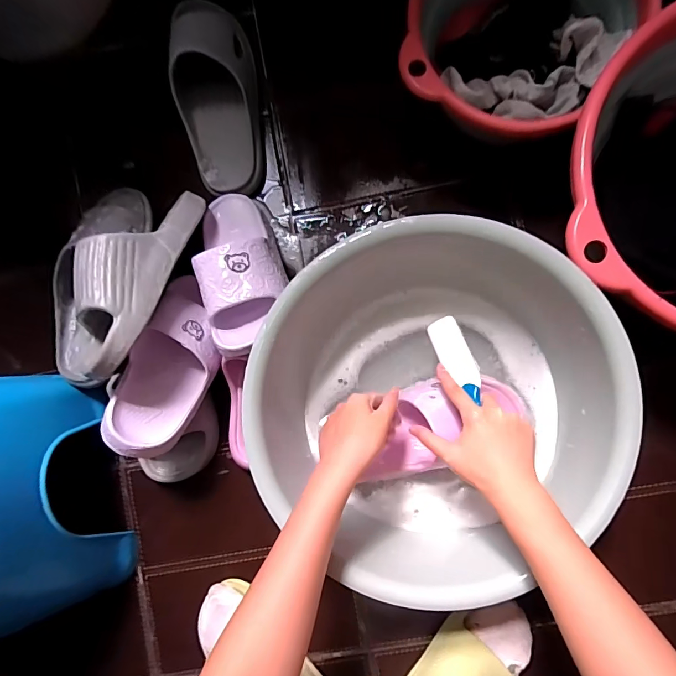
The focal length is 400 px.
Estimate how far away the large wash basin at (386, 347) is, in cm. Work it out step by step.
Opposite edges: (243, 411), (644, 411)
True size across the line of sight: about 46.2 cm
Size in pixels = 644 - 243 = 401 px
Depth = focal length * true size / size in pixels = 400 * 46.2 / 401 = 46.1 cm
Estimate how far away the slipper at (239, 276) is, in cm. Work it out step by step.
Opposite edges: (210, 204), (250, 349)
True size across the line of sight: about 18.5 cm
Size in pixels = sqrt((250 - 210)^2 + (349 - 204)^2) = 150 px
Depth = focal length * true size / size in pixels = 400 * 18.5 / 150 = 49.3 cm
